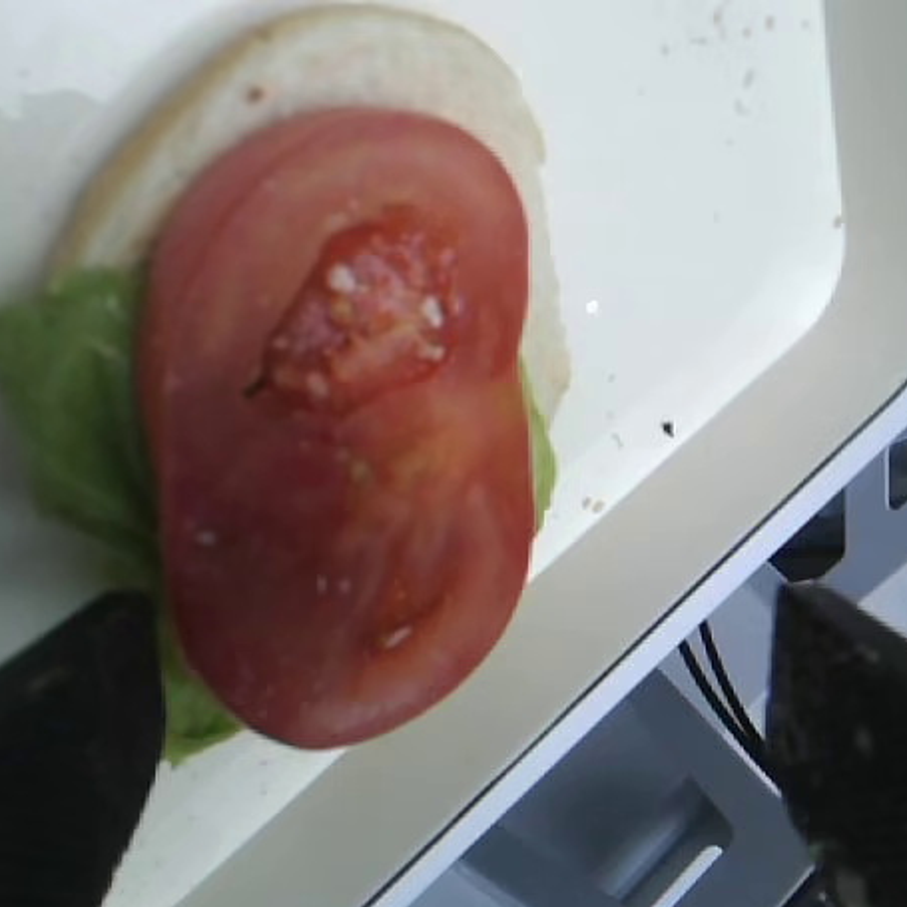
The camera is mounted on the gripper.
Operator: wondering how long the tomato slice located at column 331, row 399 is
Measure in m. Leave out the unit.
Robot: 0.091
